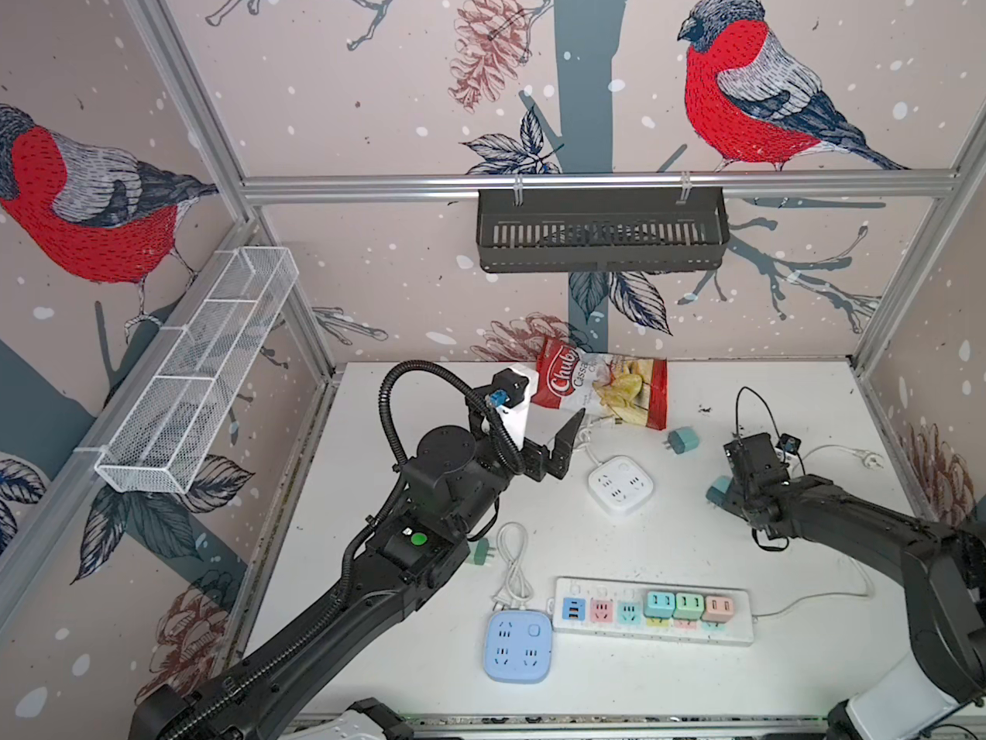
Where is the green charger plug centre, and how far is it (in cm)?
(688, 607), 81.9 cm
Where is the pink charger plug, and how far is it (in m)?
(719, 608), 0.818 m
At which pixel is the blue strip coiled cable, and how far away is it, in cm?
(518, 587), 90.3 cm
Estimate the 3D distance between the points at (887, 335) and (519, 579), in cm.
90.9
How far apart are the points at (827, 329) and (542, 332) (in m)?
0.617
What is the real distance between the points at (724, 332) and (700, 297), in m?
0.107
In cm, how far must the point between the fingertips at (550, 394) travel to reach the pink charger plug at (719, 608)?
40.6
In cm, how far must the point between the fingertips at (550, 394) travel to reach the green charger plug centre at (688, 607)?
38.0
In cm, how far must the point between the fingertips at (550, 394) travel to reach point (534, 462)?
10.7
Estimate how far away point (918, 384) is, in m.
1.111
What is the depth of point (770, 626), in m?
0.863
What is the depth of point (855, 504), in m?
0.612
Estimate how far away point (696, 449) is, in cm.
108.1
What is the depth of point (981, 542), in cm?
48.7
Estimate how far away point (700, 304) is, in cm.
117.1
